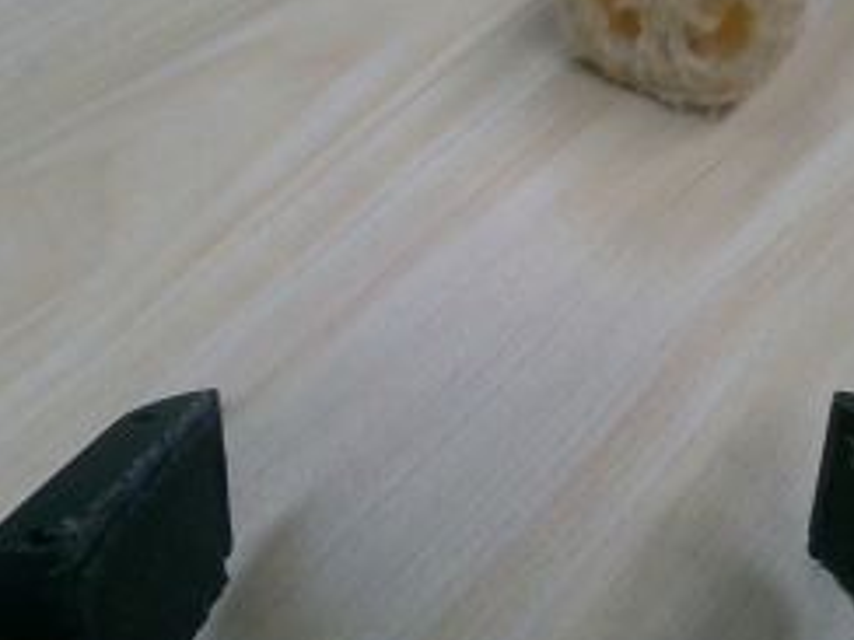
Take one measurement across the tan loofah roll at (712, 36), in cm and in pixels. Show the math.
True size ≈ 4.0 cm
Edge pixels: (575, 36), (792, 36)
Size in the image = 792 - 575 = 217 px
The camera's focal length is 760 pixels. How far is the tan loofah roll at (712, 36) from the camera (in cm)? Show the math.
Depth = focal length × true size / size in the image = 760 × 4.0 / 217 = 14.0 cm
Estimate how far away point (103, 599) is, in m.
0.064
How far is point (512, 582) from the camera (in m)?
0.107
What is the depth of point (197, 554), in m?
0.082
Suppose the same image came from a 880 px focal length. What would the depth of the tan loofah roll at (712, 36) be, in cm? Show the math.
Depth = focal length × true size / size in the image = 880 × 4.0 / 217 = 16.2 cm
